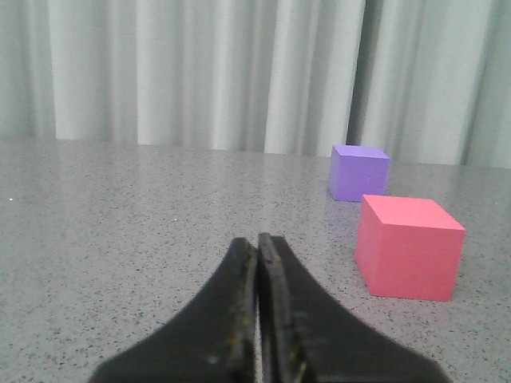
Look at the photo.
### For this image, determine the depth of the purple block at pixel (x=358, y=171). Answer in a sentence.
I'd say 48 cm.

### Estimate the purple block at pixel (x=358, y=171)'s real width, not how big it looks in the image. Tell me briefly.
Close to 8 cm.

### For the pinkish-red block at pixel (x=408, y=246), is its width over 4 cm?
yes

### Depth reading at the pinkish-red block at pixel (x=408, y=246)? Answer in a sentence.
The pinkish-red block at pixel (x=408, y=246) sits about 29 cm away.

